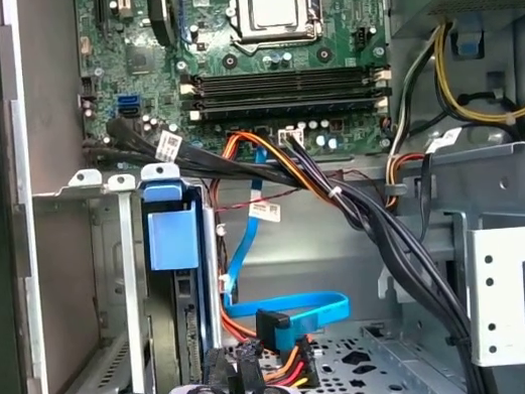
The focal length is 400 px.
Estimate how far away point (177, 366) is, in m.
0.187
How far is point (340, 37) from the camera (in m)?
0.314
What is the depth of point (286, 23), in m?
0.309
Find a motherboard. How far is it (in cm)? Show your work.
Position in the image: (200, 52)
Edges: (80, 60), (386, 60)
Apparent span = 386 - 80 = 306 px
Physical span: about 24.3 cm
Depth = focal length * physical span / apparent span = 400 * 24.3 / 306 = 31.8 cm
